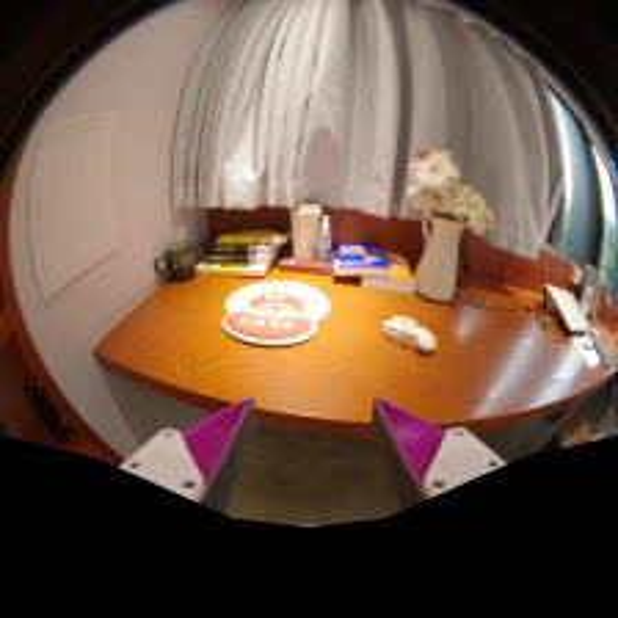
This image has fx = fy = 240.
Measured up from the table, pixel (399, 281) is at 0.031 m.
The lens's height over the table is 0.278 m.
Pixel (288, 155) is 0.326 m above the table.
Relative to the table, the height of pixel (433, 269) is 0.080 m.
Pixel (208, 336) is 0.000 m above the table.
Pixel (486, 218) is 0.250 m above the table.
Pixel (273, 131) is 0.393 m above the table.
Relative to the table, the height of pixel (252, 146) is 0.356 m.
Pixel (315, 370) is 0.000 m above the table.
